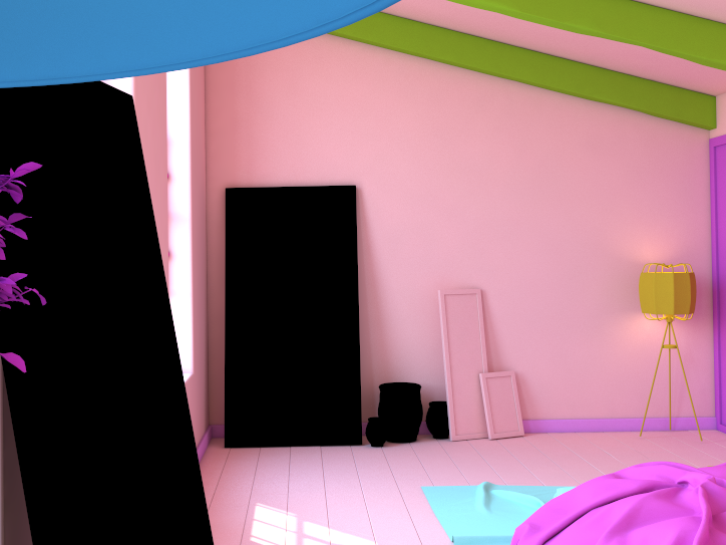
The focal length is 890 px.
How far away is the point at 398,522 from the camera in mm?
5366

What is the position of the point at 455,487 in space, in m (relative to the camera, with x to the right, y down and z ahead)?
(0.63, 1.46, 6.16)

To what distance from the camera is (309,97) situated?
7830 millimetres

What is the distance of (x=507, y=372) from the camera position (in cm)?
791

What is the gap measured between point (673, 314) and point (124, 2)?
7.64 m

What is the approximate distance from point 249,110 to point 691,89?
3880 mm

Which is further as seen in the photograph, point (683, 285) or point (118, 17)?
point (683, 285)

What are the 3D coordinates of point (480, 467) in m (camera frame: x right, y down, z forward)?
(0.87, 1.44, 6.75)

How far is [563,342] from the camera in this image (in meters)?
8.03

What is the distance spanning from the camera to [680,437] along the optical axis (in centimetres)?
782

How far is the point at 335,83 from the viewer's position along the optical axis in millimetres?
7842

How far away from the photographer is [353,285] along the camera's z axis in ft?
25.2

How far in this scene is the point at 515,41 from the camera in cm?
769

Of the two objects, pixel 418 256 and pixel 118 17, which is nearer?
pixel 118 17

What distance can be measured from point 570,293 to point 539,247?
19.2 inches

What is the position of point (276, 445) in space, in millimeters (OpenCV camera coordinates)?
(-724, 1432, 7422)

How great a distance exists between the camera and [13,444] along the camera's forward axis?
251 centimetres

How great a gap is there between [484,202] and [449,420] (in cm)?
193

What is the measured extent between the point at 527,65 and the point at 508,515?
405 centimetres

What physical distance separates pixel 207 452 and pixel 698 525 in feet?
13.9
